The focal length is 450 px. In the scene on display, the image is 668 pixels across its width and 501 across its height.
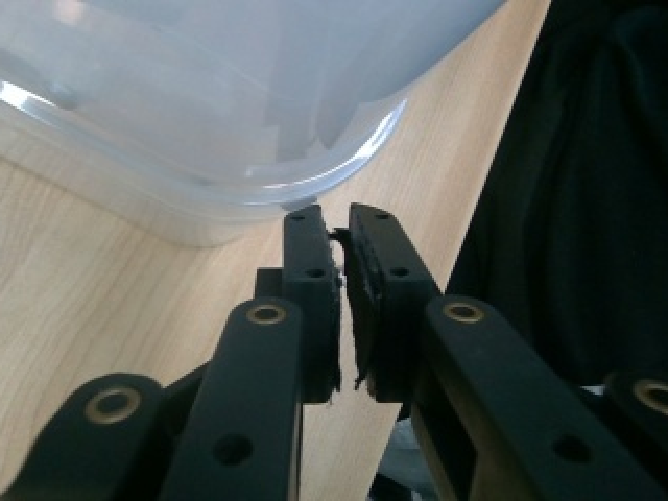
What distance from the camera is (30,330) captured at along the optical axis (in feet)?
0.537

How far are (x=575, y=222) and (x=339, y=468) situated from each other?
18.7 cm

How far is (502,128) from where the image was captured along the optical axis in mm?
254

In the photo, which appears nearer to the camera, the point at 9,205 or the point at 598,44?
the point at 9,205

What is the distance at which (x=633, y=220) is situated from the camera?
9.81 inches

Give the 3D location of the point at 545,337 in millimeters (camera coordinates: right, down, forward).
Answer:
(122, 50, 270)

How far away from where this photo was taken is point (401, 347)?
0.276 ft

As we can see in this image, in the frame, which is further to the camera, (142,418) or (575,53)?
(575,53)

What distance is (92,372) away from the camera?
0.170 m

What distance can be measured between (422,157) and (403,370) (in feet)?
0.546

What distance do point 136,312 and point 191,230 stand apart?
4.0 cm

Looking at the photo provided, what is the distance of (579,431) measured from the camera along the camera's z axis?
0.171 feet

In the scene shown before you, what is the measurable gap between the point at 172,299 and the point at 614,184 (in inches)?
9.51

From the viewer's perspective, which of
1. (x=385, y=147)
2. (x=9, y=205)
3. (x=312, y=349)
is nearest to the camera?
(x=312, y=349)

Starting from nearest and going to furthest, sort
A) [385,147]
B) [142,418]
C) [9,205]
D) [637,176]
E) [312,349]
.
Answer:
[142,418] → [312,349] → [9,205] → [385,147] → [637,176]

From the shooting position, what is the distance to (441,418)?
7.5cm

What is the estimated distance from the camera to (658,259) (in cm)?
23.9

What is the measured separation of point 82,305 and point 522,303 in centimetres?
23.6

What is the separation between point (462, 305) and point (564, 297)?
216 millimetres

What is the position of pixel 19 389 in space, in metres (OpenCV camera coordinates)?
(-0.118, 0.052, 0.161)

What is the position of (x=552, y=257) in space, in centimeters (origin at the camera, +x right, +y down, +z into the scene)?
(12.5, 0.4, 26.9)

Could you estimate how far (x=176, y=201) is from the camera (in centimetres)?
18.7

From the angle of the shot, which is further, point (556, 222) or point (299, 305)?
point (556, 222)
